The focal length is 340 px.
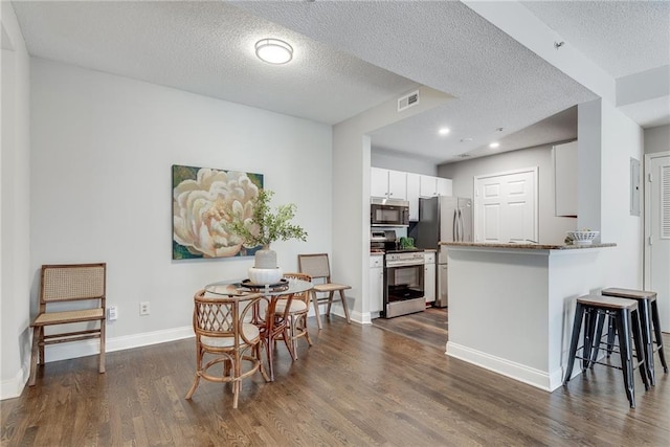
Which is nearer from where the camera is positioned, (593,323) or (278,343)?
(593,323)

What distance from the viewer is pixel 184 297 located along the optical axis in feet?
12.3

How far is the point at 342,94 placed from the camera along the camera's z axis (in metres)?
3.85

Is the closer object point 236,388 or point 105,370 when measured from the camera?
point 236,388

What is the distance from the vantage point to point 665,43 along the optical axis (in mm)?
2824

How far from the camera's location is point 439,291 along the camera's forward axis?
5.31 metres

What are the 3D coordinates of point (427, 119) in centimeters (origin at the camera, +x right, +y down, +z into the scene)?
(107, -119, 389)

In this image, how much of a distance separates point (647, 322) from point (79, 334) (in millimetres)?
4686

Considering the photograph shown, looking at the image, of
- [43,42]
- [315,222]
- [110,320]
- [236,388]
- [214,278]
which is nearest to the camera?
[236,388]

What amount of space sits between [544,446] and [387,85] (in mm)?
3275

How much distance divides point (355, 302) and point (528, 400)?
2404 millimetres

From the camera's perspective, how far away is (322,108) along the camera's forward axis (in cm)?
427

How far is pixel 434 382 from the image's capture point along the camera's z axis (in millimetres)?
2660

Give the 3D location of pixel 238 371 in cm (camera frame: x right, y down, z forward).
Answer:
(-67, 102, 235)

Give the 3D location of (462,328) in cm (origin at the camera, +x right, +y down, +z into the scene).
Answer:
(119, 98, 316)

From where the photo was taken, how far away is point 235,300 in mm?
2254

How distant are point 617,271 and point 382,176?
300cm

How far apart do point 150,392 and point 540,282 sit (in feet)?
10.00

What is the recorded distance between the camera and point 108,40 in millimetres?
2770

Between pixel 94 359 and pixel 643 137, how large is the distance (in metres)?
6.48

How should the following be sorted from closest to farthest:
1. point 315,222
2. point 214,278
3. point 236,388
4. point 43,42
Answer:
point 236,388 → point 43,42 → point 214,278 → point 315,222

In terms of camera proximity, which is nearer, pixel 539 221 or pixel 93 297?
pixel 93 297

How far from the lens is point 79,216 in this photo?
10.4 ft
